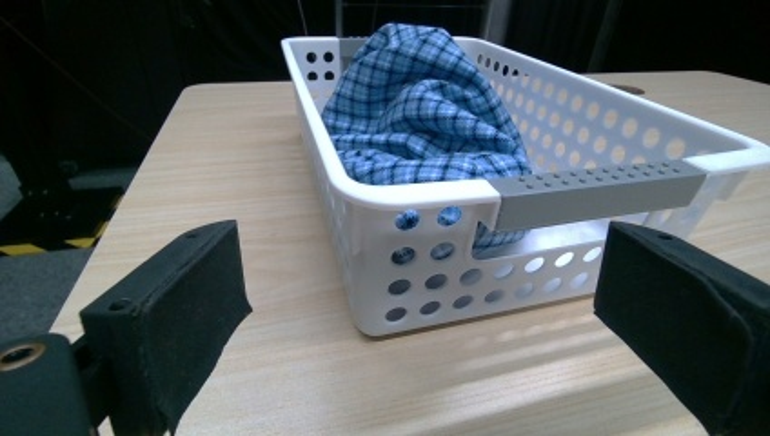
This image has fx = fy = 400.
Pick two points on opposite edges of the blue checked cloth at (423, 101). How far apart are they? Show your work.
Real size ≈ 10.6 cm
Opposite edges: (325, 108), (495, 97)
Size in the image = sqrt((495 - 325)^2 + (108 - 97)^2) = 170 px
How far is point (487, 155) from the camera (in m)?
0.164
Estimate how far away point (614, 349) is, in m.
0.162
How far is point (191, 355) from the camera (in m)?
0.072
